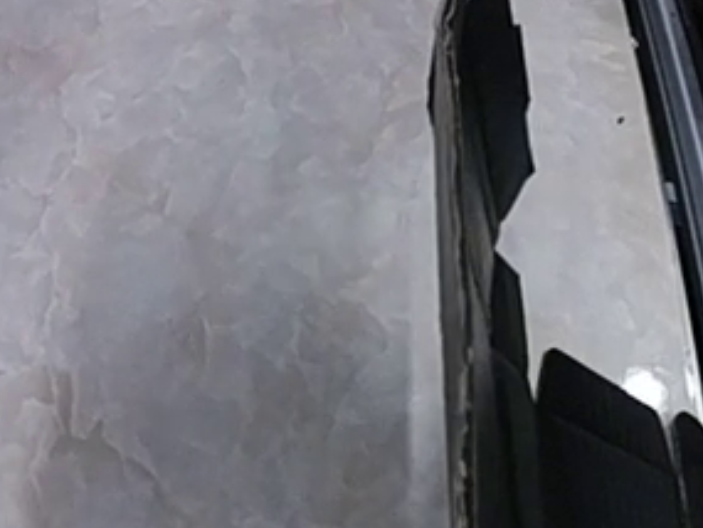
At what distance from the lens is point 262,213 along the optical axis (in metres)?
0.32

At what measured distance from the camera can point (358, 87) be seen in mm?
358

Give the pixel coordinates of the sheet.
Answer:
(474, 284)

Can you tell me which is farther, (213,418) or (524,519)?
(213,418)

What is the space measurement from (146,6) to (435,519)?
0.26 metres

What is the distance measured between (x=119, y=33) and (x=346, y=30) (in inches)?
3.92

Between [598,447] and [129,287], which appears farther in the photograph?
[129,287]

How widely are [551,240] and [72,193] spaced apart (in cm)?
18.0

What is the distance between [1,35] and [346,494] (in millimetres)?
248

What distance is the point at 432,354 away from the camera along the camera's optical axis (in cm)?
29.2

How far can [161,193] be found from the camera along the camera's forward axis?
31.6 cm

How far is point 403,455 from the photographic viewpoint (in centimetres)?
26.9

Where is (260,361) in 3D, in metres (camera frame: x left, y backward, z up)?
(0.030, -0.282, -0.031)

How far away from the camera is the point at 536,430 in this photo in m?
0.26

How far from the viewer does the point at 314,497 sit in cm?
25.8

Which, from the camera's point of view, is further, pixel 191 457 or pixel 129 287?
pixel 129 287

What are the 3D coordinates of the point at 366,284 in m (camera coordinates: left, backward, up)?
(-0.005, -0.303, -0.007)

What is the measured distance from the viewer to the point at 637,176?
1.142 feet
